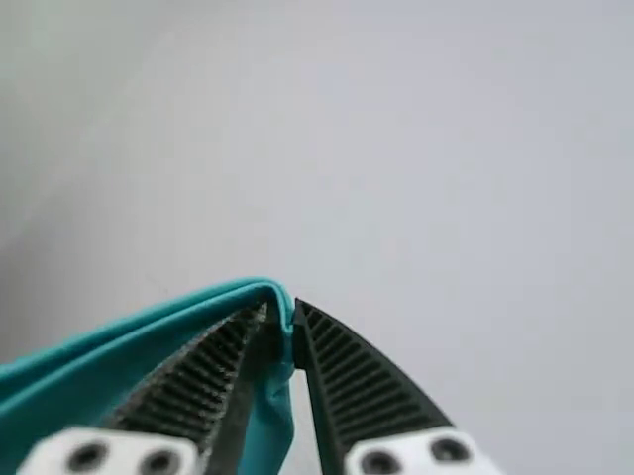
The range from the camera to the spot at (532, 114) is 34.1 cm.
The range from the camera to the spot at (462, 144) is 35.0 cm.
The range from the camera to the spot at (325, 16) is 42.7 cm.
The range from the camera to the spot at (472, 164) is 34.3 cm.
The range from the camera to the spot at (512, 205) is 32.5 cm.
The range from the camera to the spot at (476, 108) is 35.5 cm.
